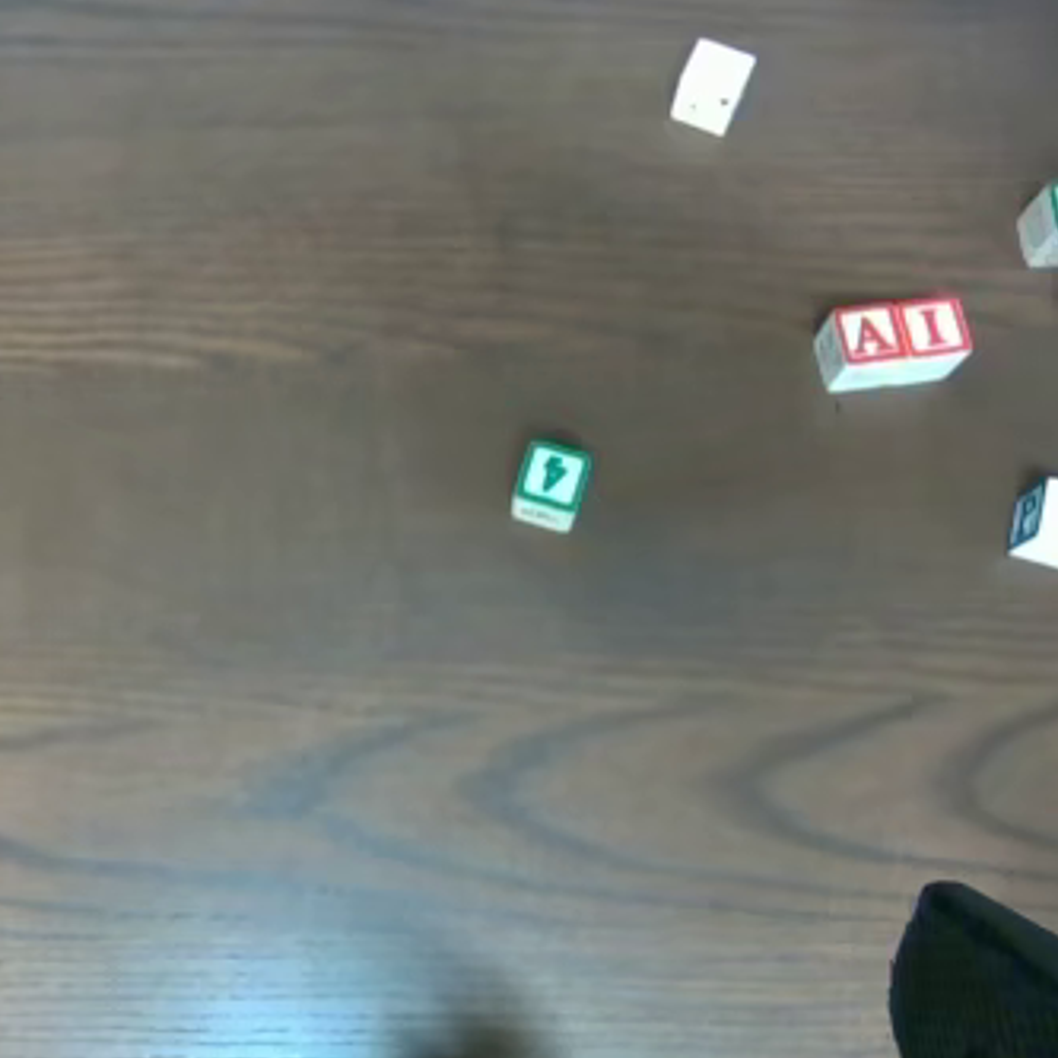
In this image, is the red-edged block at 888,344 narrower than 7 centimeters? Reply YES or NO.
YES
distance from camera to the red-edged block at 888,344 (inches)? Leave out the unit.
18.9
